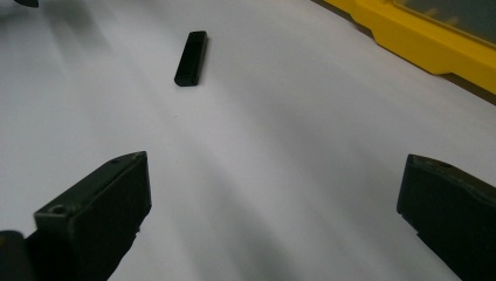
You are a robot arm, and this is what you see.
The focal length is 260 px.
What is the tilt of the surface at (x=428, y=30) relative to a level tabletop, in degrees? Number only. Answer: 9
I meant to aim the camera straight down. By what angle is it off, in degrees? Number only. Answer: 33
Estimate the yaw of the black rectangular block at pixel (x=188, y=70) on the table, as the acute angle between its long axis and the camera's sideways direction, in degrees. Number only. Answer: 84
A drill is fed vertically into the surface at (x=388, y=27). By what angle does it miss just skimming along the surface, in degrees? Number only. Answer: 0
